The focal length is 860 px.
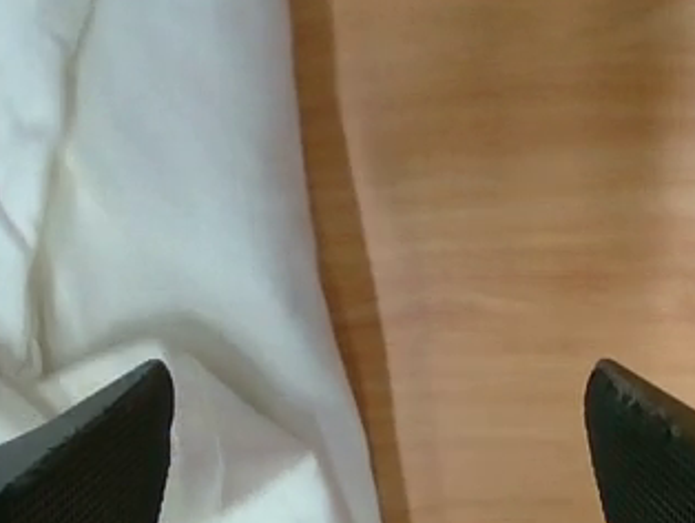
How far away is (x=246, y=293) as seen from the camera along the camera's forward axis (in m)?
0.199

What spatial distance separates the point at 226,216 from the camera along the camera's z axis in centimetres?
19.5

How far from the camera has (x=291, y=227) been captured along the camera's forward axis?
198mm

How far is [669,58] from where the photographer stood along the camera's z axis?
7.07 inches

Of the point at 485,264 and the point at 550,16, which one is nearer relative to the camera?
the point at 550,16

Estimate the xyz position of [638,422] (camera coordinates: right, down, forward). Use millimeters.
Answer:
(41, 23, 119)

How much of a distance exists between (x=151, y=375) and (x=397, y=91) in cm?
9.2

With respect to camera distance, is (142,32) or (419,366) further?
(419,366)

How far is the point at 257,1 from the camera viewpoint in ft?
0.603

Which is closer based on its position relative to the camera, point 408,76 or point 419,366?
point 408,76

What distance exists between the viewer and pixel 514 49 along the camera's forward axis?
7.36 inches

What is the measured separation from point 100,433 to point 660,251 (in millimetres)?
134

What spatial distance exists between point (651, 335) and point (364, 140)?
0.083m

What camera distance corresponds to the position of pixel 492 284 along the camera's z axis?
207mm

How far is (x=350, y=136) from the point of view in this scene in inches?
7.99

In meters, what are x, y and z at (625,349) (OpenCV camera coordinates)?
(0.067, 0.021, 0.204)

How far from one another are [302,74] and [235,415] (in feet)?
0.265

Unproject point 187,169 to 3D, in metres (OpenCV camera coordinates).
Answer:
(-0.036, -0.021, 0.194)

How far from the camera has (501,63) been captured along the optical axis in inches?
7.43

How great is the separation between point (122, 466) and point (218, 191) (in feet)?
0.277

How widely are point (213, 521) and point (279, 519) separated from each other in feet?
0.055
